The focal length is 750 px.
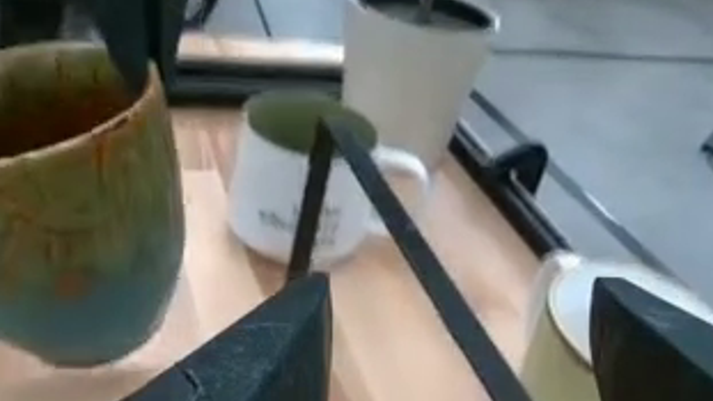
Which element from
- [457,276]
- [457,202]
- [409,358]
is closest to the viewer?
[409,358]

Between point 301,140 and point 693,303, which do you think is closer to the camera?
point 693,303

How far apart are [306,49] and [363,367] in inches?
18.87

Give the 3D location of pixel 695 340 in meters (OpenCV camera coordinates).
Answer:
(0.037, 0.015, 0.079)

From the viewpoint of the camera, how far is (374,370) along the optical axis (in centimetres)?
45.9

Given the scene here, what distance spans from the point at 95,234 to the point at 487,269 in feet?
1.21

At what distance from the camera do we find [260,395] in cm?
7.1

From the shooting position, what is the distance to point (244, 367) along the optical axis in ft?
0.25

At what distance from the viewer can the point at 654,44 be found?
4.38 metres

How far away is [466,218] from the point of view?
0.63 meters

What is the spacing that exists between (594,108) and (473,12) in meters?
2.84

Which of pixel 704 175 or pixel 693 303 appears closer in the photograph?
pixel 693 303

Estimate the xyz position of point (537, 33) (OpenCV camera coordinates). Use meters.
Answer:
(1.031, -0.948, 4.126)

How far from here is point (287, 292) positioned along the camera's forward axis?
101mm

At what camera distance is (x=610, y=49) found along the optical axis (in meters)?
4.12

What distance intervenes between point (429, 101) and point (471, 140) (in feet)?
0.33

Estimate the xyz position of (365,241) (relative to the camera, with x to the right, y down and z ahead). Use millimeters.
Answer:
(8, 31, 572)

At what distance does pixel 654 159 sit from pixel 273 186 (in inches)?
110.06

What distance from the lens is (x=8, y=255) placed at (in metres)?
0.25

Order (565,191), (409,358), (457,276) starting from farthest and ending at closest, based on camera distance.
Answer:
(565,191)
(457,276)
(409,358)

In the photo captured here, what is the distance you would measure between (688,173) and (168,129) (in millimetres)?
2999

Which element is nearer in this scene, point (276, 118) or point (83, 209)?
point (83, 209)

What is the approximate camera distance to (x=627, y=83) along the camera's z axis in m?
3.69
